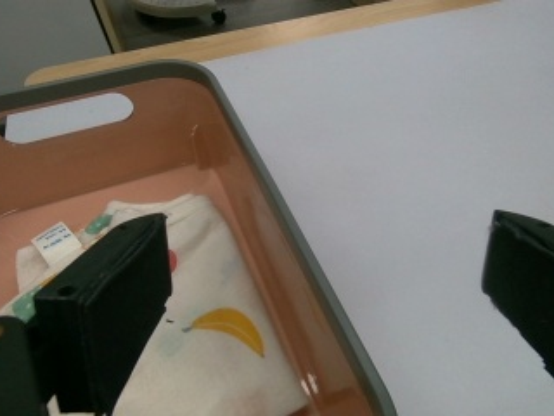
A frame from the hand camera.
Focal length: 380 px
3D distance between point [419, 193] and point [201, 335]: 19 centimetres
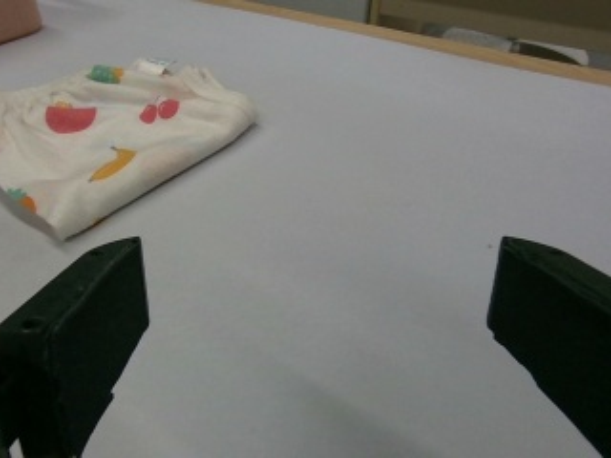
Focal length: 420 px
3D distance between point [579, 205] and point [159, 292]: 22 centimetres
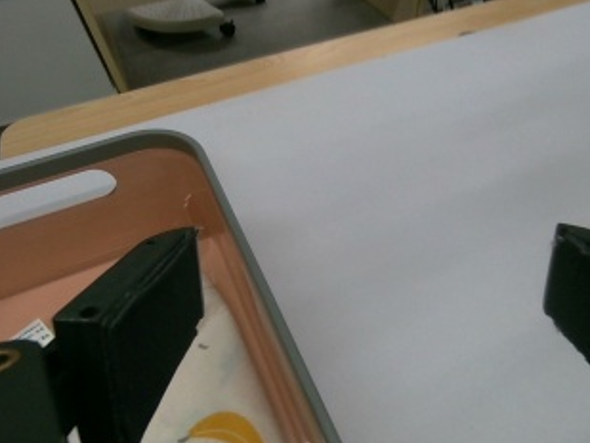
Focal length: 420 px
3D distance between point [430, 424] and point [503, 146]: 25 centimetres
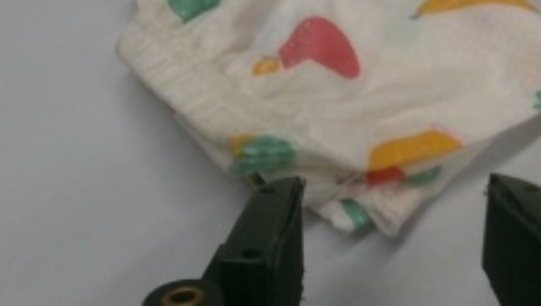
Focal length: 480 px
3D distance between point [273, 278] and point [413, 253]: 8 centimetres
